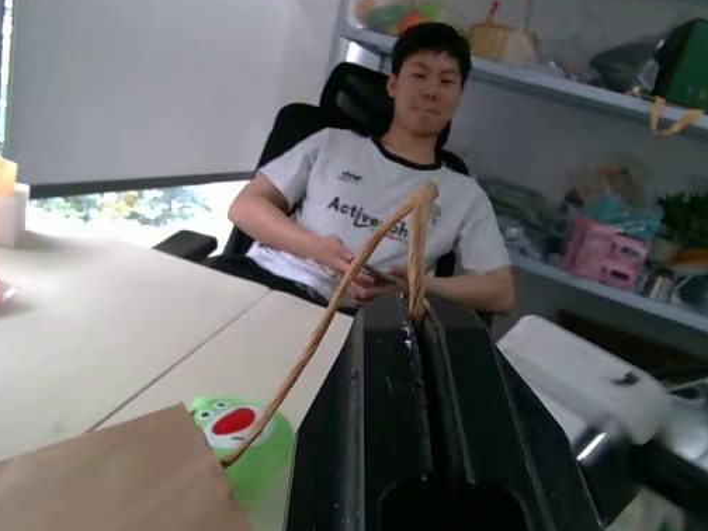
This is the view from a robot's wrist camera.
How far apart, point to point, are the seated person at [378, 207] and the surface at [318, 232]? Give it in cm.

13.9

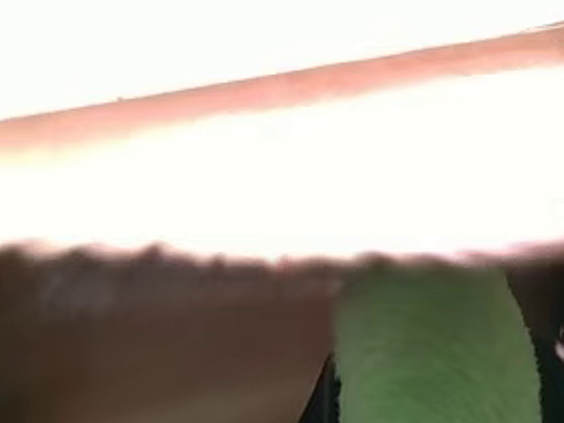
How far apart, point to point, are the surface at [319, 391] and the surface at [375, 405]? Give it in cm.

0.6

